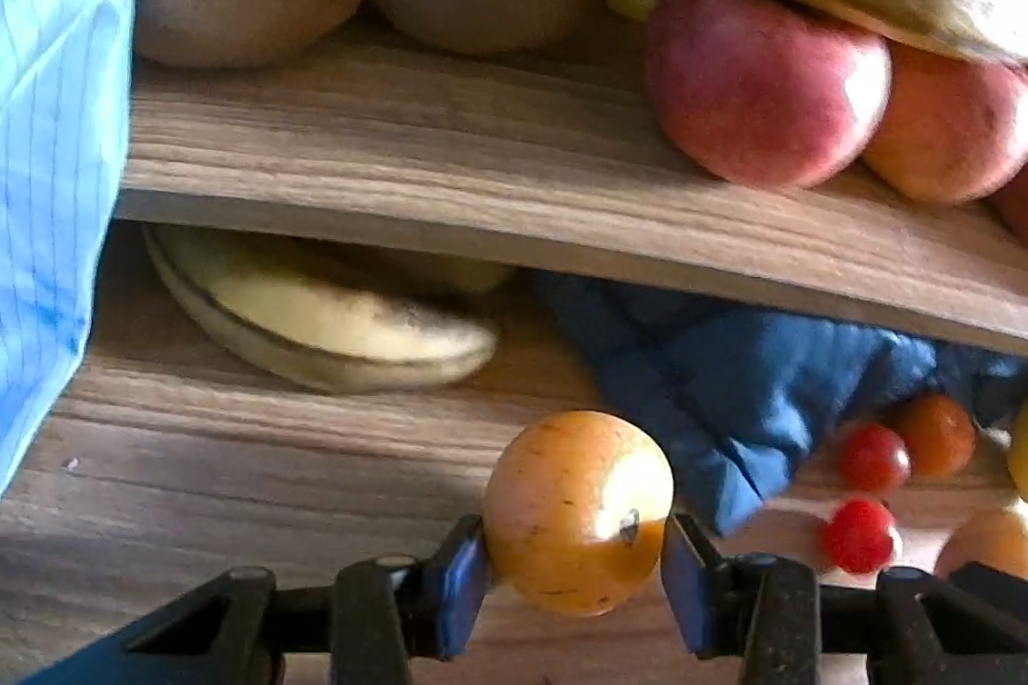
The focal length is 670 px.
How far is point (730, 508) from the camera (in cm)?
19.2
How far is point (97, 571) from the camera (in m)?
0.135
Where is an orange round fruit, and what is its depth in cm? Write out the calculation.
Pixel: (579, 512)
Opposite edges: (551, 612), (597, 411)
Size in pixels = √((597 - 551)² + (612 - 411)²) = 206 px
True size ≈ 4.3 cm
Distance = focal length · true size / size in pixels = 670 · 4.3 / 206 = 14.0 cm
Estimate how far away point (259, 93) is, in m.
0.138
